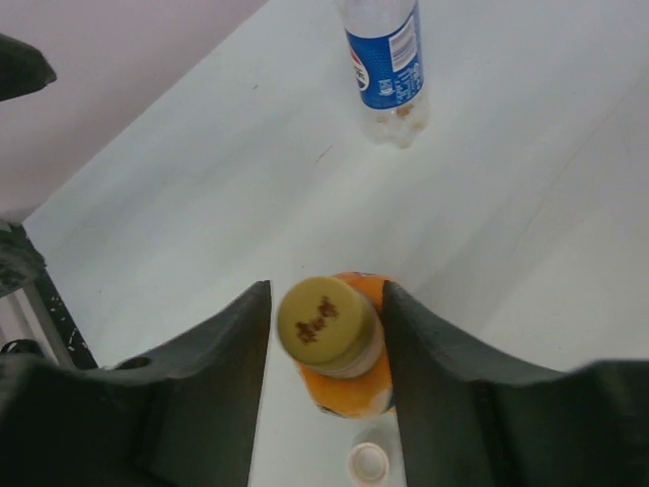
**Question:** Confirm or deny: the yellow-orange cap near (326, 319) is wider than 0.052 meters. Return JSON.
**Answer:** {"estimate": false}

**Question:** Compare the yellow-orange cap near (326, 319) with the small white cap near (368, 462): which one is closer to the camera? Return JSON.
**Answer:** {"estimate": "yellow-orange cap"}

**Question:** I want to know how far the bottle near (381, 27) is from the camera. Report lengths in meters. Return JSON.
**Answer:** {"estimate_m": 0.265}

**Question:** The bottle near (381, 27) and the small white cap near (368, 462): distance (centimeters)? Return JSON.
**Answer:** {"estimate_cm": 31.2}

